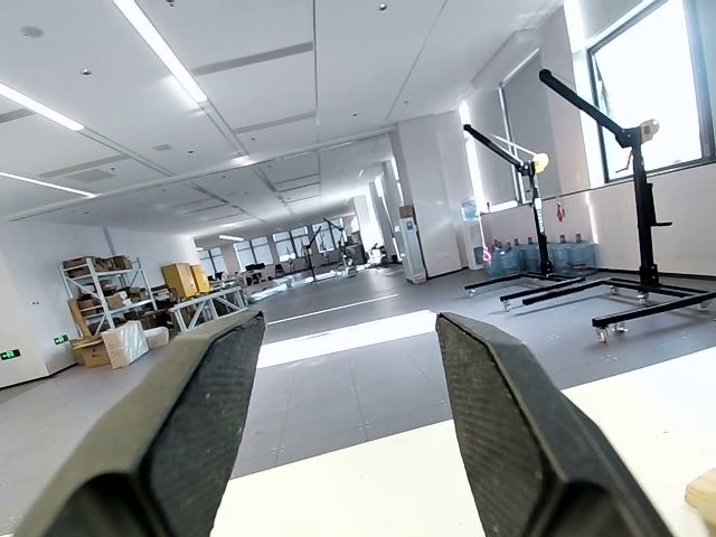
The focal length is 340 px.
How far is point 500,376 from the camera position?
0.07m

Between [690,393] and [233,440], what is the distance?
54.4 centimetres

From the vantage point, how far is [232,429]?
0.08 m

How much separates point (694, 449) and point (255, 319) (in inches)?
17.54

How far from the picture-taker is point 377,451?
44.2 centimetres

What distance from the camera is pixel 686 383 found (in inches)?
16.70

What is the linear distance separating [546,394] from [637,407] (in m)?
0.47

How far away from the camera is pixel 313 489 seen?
0.40 meters

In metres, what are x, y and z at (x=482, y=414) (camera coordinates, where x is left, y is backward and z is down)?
(-0.027, -0.073, 0.026)

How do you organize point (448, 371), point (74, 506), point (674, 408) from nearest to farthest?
1. point (74, 506)
2. point (448, 371)
3. point (674, 408)

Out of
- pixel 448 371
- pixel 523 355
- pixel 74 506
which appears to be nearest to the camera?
pixel 74 506

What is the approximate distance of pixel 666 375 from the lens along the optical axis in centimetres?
45.1

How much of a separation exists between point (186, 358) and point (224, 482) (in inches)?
1.21

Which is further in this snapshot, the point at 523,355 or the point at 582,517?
the point at 523,355

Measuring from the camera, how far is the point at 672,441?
1.117ft

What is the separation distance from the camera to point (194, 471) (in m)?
0.06

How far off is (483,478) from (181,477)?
60 mm

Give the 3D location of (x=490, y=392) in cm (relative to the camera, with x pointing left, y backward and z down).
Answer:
(-2.7, -6.9, 2.0)

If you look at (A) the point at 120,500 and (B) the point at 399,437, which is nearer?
(A) the point at 120,500

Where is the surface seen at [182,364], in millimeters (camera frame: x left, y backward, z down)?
(34, -66, 14)

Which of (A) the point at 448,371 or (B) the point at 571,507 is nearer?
(B) the point at 571,507

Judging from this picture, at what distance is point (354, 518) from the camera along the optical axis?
1.135 ft

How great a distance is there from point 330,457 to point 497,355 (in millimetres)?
444
